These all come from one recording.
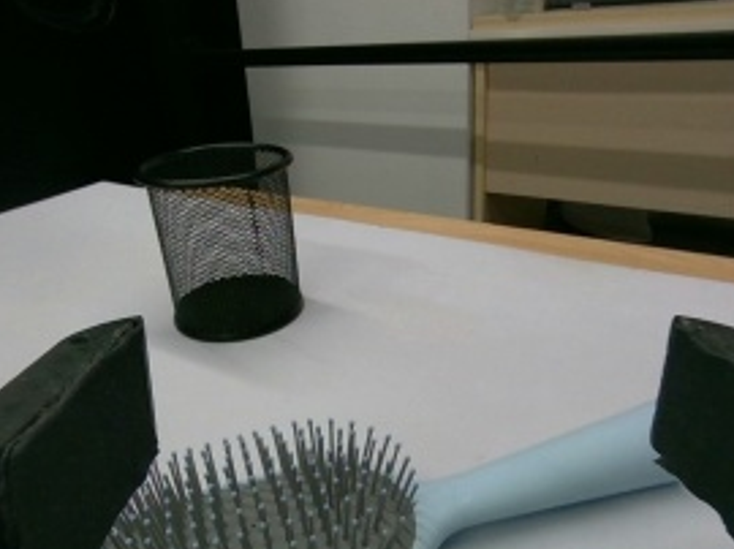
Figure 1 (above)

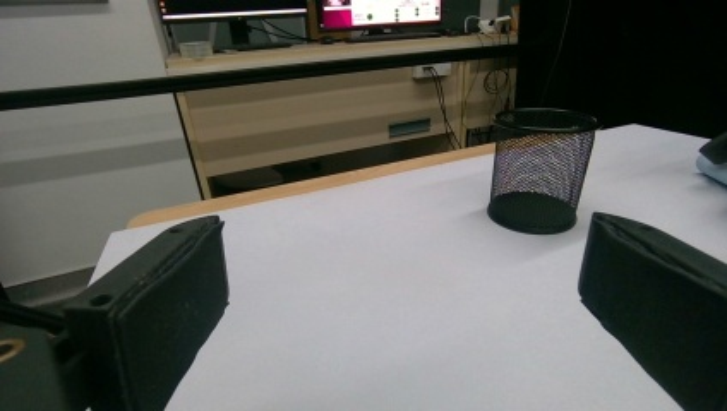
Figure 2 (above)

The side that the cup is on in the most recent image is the right.
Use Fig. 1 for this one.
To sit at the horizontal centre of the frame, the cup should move right.
